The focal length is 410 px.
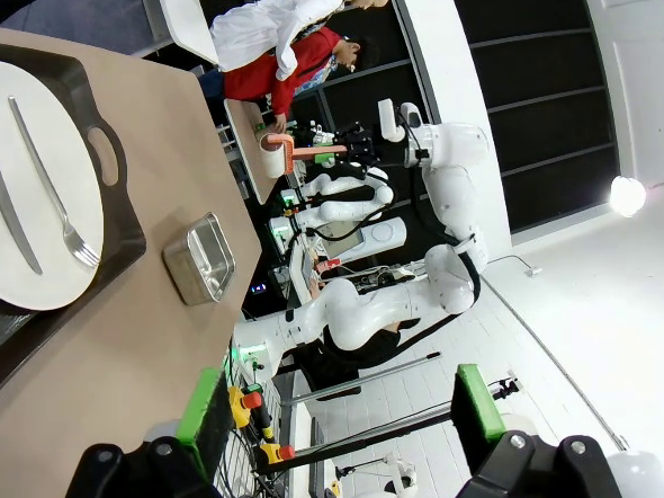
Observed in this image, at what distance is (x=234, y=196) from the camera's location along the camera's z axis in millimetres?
1143

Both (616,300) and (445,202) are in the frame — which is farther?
(616,300)

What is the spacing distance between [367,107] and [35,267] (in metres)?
4.567

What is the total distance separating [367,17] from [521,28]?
1949mm

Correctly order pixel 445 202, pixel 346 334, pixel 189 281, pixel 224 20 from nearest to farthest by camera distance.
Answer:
pixel 189 281
pixel 445 202
pixel 346 334
pixel 224 20

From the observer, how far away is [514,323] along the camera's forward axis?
371.5 cm

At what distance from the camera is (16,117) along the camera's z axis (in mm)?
313

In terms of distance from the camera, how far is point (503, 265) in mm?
4762

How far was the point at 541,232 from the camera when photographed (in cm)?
501.0

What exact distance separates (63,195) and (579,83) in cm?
582.9

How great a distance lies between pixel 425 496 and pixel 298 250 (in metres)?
1.847

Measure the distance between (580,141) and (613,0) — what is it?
2.034m

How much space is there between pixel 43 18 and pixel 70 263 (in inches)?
77.34

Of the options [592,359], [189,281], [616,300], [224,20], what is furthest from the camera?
[616,300]

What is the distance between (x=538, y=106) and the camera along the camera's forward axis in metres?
4.538

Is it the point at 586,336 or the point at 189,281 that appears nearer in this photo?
the point at 189,281

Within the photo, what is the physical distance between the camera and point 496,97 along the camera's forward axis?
447.7cm

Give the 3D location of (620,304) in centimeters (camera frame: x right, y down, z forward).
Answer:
(277.4, 51.6, 322.8)

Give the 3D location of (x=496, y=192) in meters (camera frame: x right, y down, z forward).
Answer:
(2.033, -0.712, 4.755)

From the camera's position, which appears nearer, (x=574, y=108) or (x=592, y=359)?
(x=592, y=359)

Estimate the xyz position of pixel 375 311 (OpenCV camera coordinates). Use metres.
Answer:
(0.117, 0.169, 1.097)

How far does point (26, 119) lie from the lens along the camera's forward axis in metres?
0.329

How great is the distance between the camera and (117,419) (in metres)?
0.370
